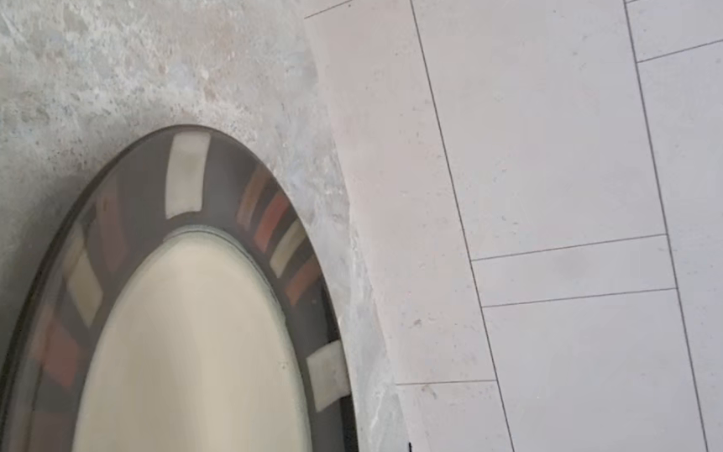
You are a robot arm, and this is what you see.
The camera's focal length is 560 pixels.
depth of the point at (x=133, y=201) Around 14.7 centimetres.
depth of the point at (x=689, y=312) Around 49.2 centimetres.
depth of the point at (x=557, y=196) Around 48.2 centimetres.
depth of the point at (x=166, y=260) Around 17.2 centimetres.
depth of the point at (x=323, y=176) Around 40.7 centimetres.
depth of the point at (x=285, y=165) Around 33.8 centimetres.
